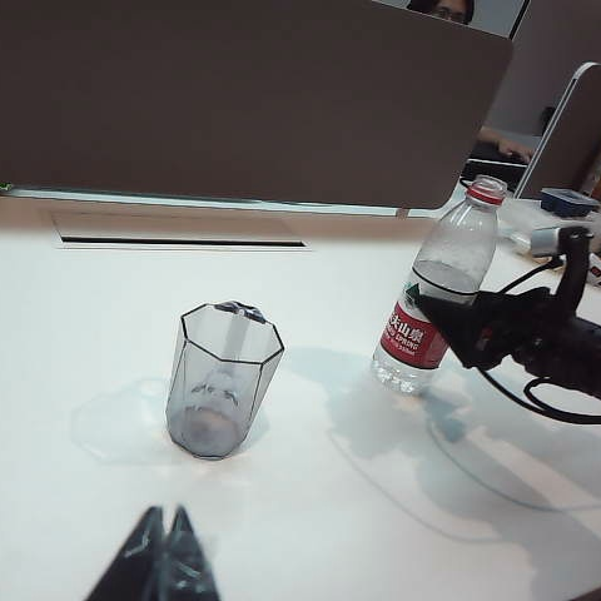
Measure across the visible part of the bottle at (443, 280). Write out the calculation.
Physical size ≈ 22.9 cm
Opposite edges: (392, 389), (492, 178)
Size in pixels = √((492 - 392)² + (389 - 178)²) = 233 px
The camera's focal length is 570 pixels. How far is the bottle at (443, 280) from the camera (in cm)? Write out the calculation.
Depth = focal length × physical size / size in pixels = 570 × 22.9 / 233 = 56.0 cm
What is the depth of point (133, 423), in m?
0.471
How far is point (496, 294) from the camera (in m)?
0.505
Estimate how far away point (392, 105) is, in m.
0.964
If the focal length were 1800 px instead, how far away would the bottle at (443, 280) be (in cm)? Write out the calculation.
Depth = focal length × physical size / size in pixels = 1800 × 22.9 / 233 = 176.9 cm
